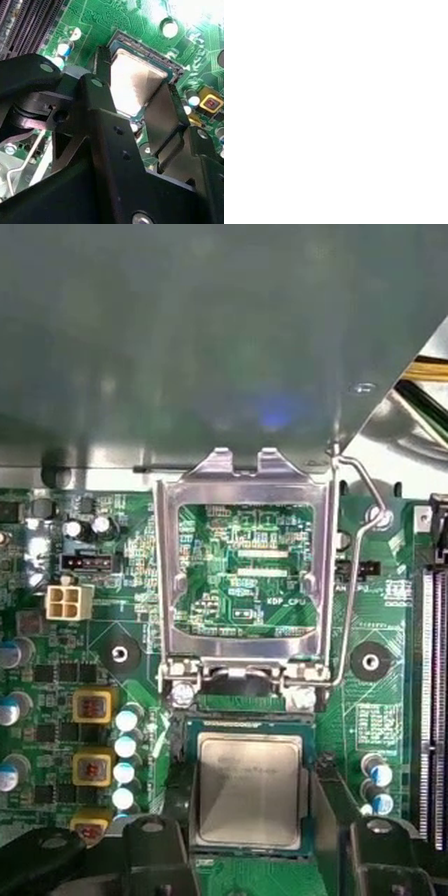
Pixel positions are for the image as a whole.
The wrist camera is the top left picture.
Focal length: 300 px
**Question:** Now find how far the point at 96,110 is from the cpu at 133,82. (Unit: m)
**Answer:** 0.066 m

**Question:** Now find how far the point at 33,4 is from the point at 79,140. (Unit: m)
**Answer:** 0.078 m

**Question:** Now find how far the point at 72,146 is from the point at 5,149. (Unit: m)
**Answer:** 0.110 m

